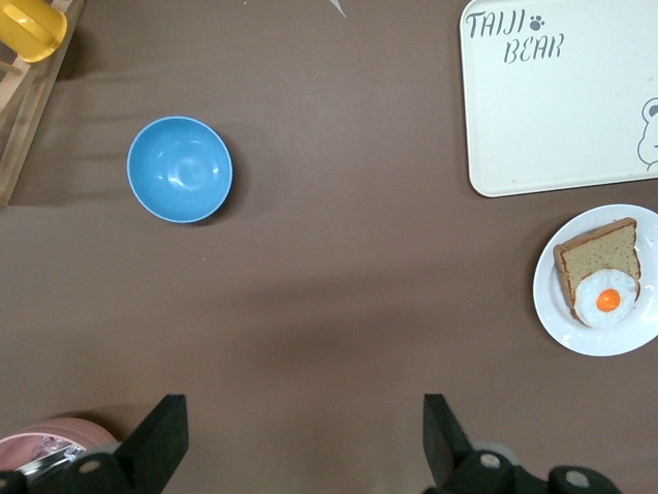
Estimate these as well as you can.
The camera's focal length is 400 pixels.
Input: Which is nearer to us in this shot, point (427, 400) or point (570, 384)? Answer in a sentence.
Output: The nearer to the camera, of point (427, 400) and point (570, 384), is point (427, 400).
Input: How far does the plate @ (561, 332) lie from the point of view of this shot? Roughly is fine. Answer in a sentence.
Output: Relative to the camera, the plate @ (561, 332) sits at a depth of 0.59 meters.
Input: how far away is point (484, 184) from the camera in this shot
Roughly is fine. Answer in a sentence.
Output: The camera sees point (484, 184) at a depth of 0.57 meters.
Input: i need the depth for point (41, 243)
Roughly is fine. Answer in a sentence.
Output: Measured from the camera, point (41, 243) is 0.58 meters away.
